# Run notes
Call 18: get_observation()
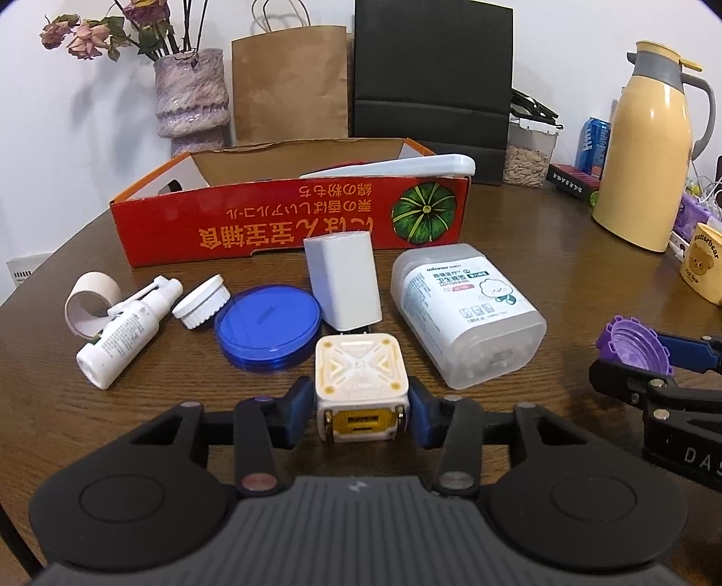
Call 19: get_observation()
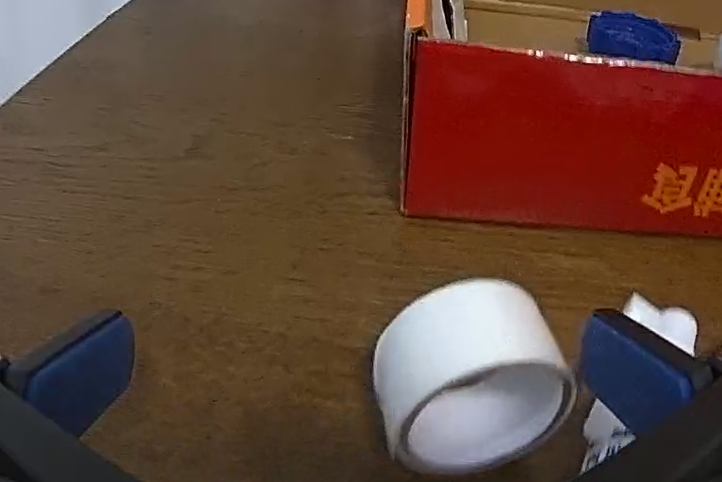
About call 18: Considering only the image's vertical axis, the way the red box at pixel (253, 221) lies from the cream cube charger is up.
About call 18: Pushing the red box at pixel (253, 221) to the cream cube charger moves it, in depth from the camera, closer
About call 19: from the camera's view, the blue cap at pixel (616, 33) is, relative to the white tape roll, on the right.
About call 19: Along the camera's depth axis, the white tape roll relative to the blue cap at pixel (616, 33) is closer.
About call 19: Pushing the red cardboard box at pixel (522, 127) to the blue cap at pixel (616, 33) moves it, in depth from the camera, farther
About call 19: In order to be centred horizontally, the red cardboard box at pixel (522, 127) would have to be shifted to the left.
